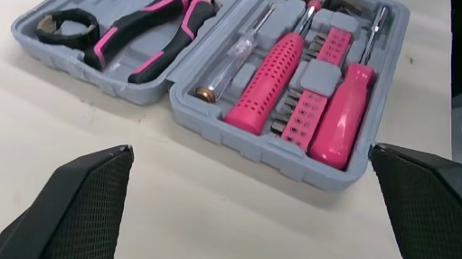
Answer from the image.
[request] Am I right that the dotted pink handle located at [249, 115] is wider than 10 millimeters?
[1] No
[2] Yes
[reply] 2
